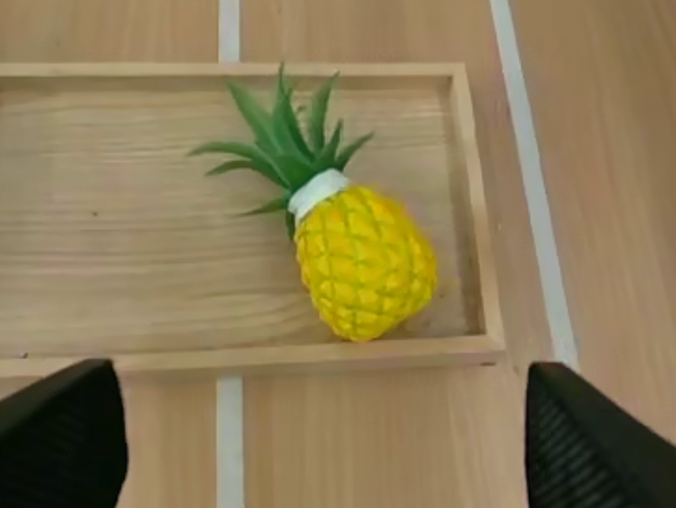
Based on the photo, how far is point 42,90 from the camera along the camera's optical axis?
45.9cm

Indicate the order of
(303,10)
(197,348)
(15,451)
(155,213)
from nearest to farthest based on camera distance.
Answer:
(15,451), (197,348), (155,213), (303,10)

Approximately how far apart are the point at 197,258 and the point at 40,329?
8.9cm

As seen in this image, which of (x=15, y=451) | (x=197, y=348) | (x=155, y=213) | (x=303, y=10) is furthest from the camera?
(x=303, y=10)

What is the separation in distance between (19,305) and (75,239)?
0.046m

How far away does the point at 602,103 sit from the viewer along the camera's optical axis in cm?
50.2

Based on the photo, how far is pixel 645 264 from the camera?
0.439 metres

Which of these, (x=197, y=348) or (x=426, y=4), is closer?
(x=197, y=348)

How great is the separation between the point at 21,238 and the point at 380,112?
0.743ft

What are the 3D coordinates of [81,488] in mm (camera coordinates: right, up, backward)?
(-36, -33, -108)

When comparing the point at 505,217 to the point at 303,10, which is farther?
the point at 303,10

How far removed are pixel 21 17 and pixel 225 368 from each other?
0.278 meters

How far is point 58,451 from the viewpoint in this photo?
4.00 inches

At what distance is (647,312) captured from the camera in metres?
0.422

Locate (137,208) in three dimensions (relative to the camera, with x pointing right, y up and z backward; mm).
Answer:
(-118, 28, -443)

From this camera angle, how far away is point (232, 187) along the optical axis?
1.482ft

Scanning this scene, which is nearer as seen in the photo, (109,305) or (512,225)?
(109,305)

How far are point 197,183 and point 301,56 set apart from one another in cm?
11.0

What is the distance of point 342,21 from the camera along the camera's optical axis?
0.495 metres

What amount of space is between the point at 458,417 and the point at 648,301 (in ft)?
0.465

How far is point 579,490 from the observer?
89mm

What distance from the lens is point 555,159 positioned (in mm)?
476

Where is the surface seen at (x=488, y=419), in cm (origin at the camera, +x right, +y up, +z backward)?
(8.1, -8.8, -38.7)
